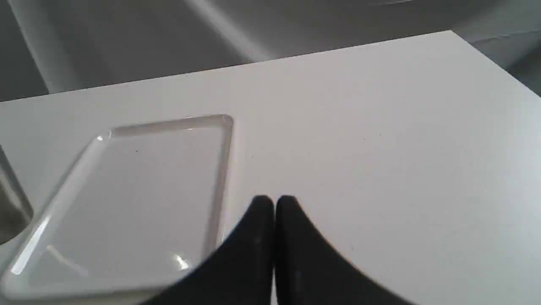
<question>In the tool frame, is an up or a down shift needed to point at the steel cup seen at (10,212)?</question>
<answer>In the tool frame, the vertical direction toward the steel cup seen at (10,212) is down.</answer>
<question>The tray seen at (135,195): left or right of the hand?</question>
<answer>To bring the tool in line with the tray seen at (135,195), nudge it left.</answer>
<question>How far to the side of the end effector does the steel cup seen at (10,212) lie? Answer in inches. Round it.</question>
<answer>The left-right offset of the steel cup seen at (10,212) with respect to the end effector is 10 in to the left.</answer>
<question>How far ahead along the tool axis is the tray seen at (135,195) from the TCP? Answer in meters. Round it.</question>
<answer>Counting only the direction the gripper points, the tray seen at (135,195) is ahead of the jaw tips by 0.26 m.</answer>
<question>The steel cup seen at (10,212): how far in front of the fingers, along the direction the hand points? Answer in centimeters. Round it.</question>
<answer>The forward offset of the steel cup seen at (10,212) from the gripper's fingertips along the gripper's axis is 22 cm.</answer>
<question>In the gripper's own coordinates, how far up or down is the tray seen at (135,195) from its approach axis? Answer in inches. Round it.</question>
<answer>In the gripper frame, the vertical correction needed to align with the tray seen at (135,195) is 5 in down.</answer>
